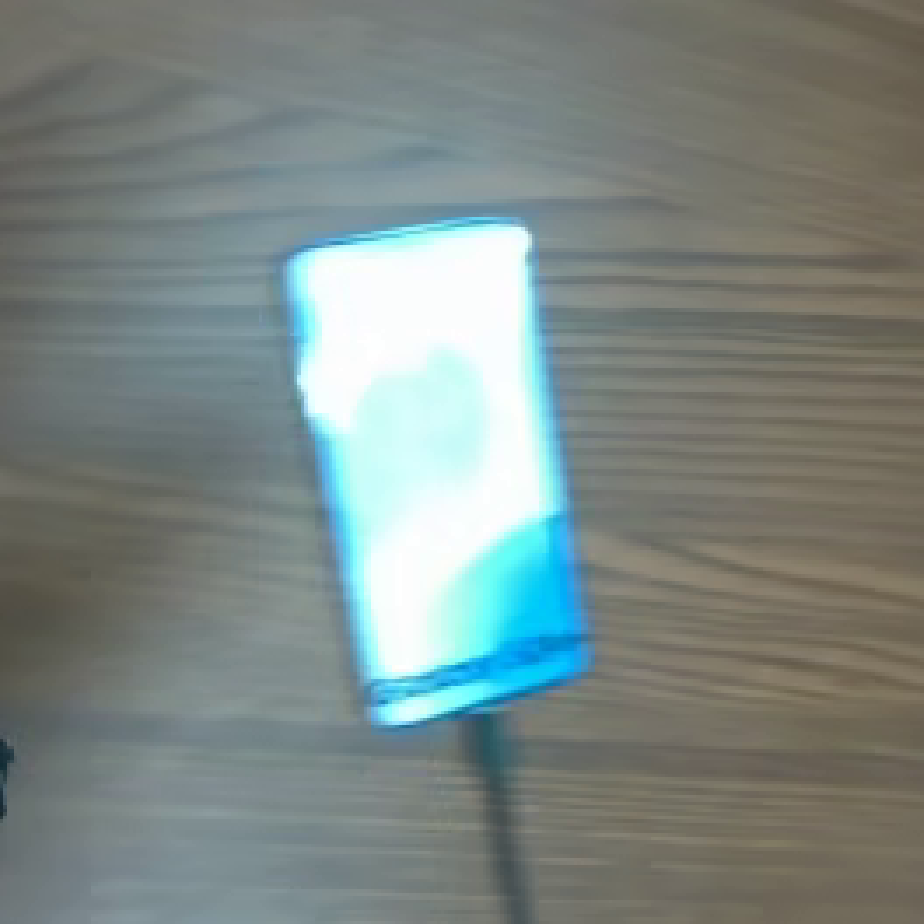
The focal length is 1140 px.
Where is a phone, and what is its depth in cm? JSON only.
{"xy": [425, 397], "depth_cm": 36.6}
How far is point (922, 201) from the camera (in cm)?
44.9
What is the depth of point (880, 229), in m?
0.442
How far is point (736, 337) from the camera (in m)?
0.418
